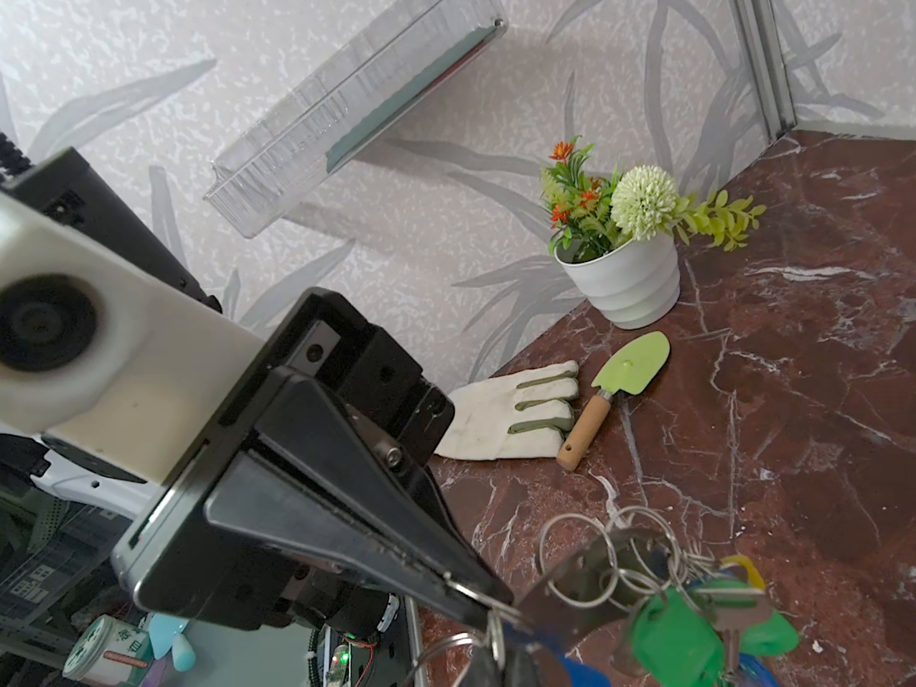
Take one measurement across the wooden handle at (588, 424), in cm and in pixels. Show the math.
Actual size ≈ 8.8 cm
Opposite edges: (563, 467), (606, 394)
Size in pixels = √((606 − 563)² + (467 − 394)²) = 85 px
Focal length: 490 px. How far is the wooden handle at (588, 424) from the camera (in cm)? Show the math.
Distance = focal length × actual size ÷ size in pixels = 490 × 8.8 ÷ 85 = 50.7 cm
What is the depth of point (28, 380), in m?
0.09
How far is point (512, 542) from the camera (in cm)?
50.1
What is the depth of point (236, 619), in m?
0.15
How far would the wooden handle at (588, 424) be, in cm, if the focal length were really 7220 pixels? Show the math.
Distance = focal length × actual size ÷ size in pixels = 7220 × 8.8 ÷ 85 = 747.5 cm
